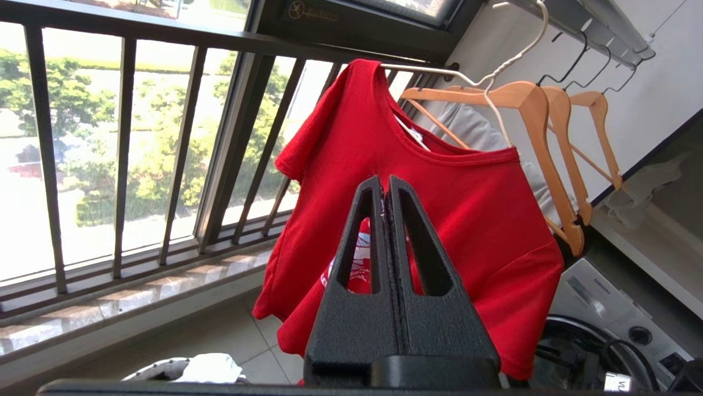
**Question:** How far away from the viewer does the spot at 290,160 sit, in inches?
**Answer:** 26 in.

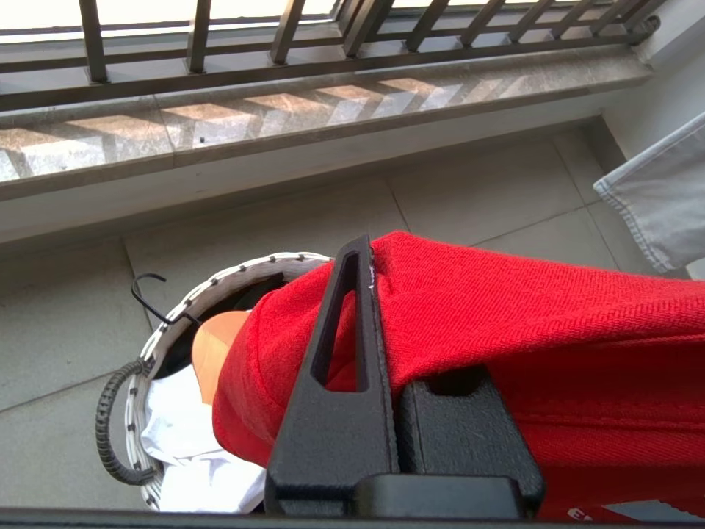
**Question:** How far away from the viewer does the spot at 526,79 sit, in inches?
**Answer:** 39 in.

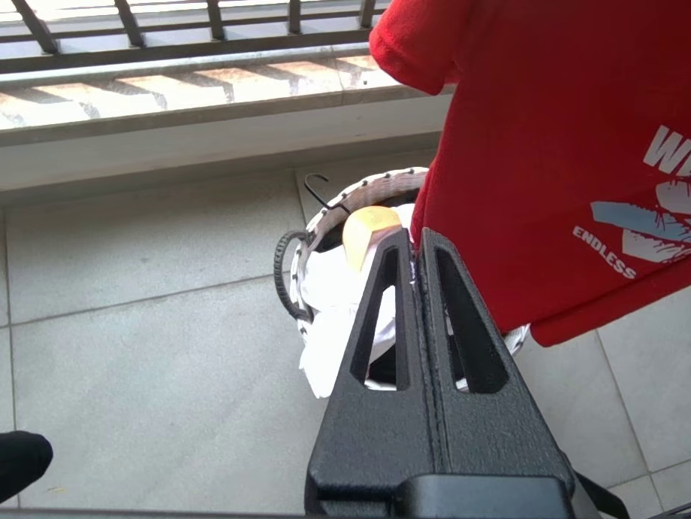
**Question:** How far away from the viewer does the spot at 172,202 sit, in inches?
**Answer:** 40 in.

